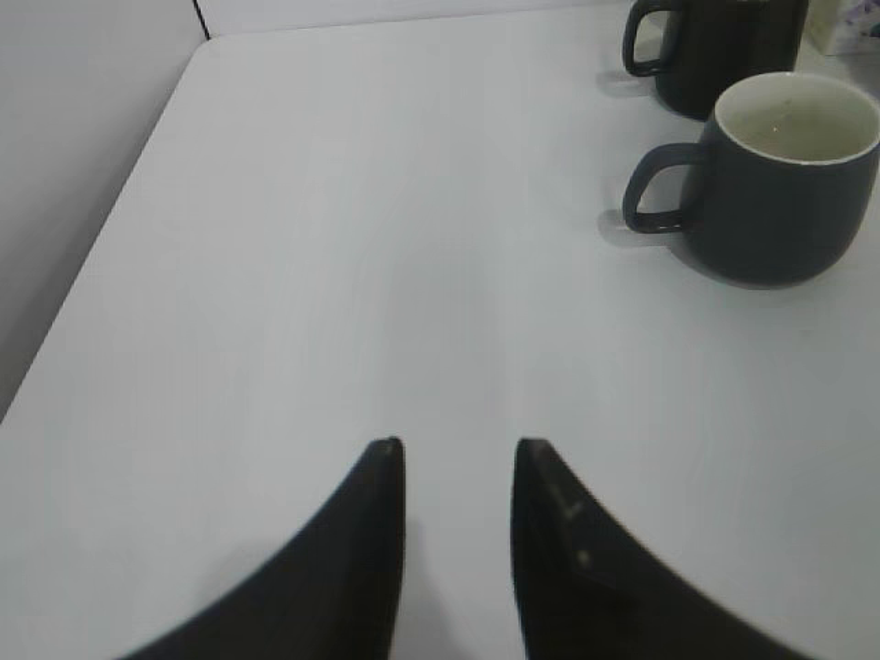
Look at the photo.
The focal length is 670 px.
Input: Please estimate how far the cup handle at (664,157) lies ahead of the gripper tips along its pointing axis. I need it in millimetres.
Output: 255 millimetres
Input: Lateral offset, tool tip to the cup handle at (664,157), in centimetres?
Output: right: 11.2 centimetres
